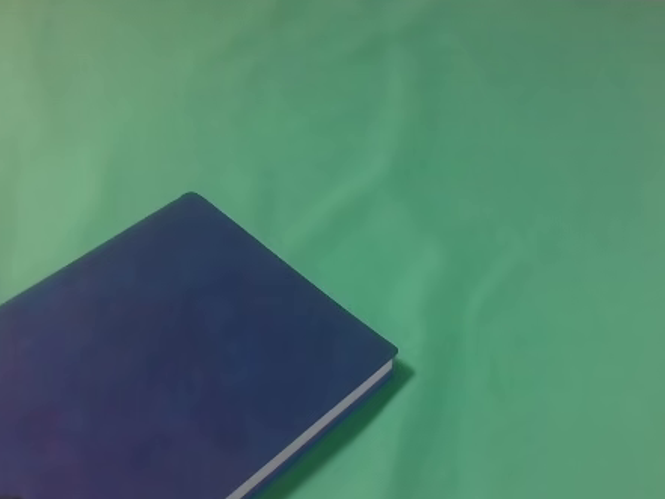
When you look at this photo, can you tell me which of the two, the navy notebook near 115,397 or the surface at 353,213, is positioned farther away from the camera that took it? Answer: surface at 353,213
